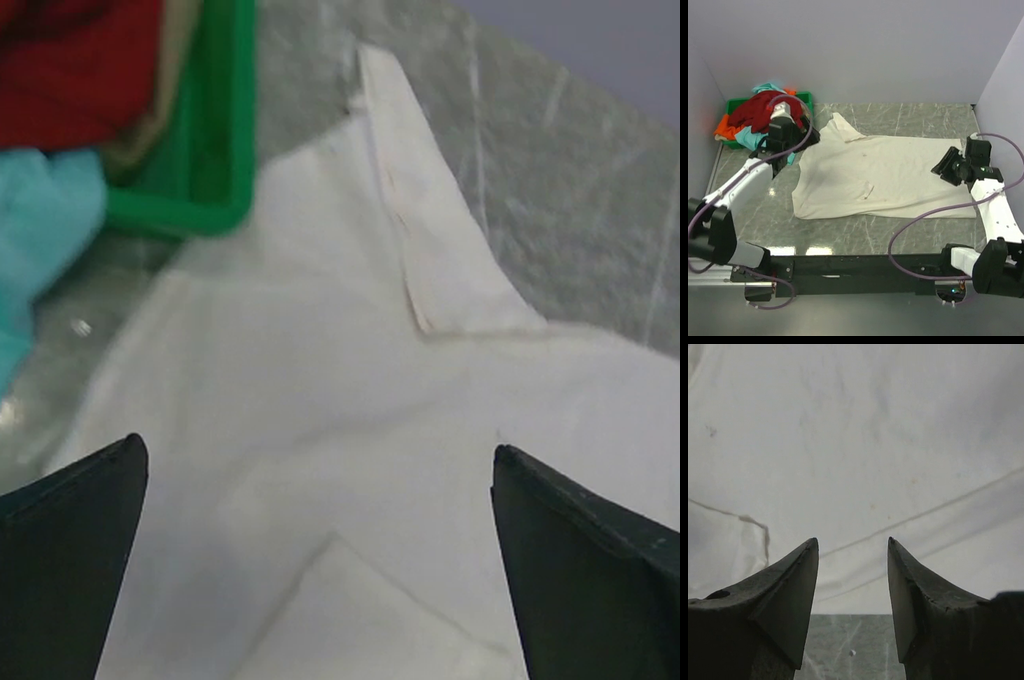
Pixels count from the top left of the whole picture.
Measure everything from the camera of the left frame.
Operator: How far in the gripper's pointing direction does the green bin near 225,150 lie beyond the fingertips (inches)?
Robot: 6.8 in.
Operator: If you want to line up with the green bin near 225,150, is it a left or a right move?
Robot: Left.
